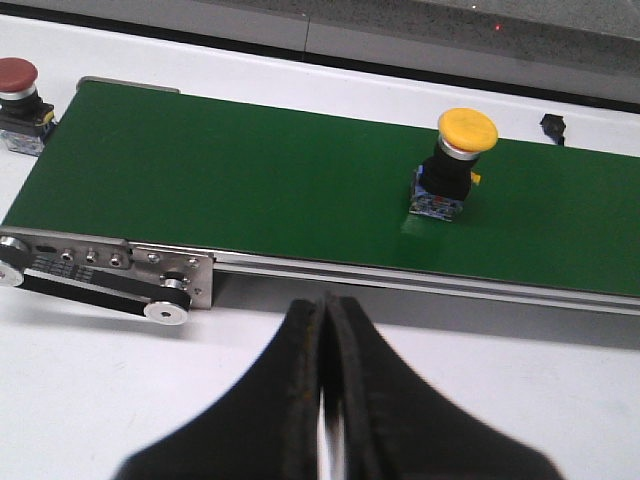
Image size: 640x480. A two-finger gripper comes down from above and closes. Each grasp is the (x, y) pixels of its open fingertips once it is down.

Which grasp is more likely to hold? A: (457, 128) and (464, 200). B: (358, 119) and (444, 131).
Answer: A

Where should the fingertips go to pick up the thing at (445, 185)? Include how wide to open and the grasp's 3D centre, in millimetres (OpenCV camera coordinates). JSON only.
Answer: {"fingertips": [[411, 142], [494, 178]], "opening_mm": 59, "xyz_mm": [87, -38, 327]}

